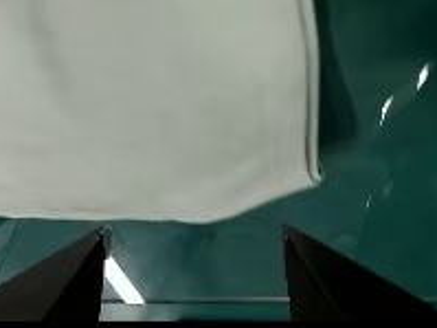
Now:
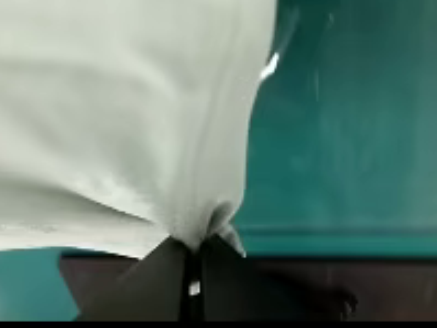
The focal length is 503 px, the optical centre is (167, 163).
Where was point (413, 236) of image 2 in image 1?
out of view
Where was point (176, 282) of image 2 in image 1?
on the gripper
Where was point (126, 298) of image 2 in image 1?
on the gripper
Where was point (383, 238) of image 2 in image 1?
out of view
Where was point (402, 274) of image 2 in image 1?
out of view
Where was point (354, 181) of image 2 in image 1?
out of view
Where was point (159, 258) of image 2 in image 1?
on the gripper
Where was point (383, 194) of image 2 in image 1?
out of view
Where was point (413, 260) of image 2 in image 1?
out of view
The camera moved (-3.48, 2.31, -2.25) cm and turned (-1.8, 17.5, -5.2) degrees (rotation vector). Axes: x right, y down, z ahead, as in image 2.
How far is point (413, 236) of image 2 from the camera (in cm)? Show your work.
Same point in image 1: out of view, so can't triangulate
Estimated depth ≈ 27.3 cm
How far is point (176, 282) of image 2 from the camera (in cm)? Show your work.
Same point in image 1: it moves with the camera, so can't triangulate
Estimated depth ≈ 12.3 cm
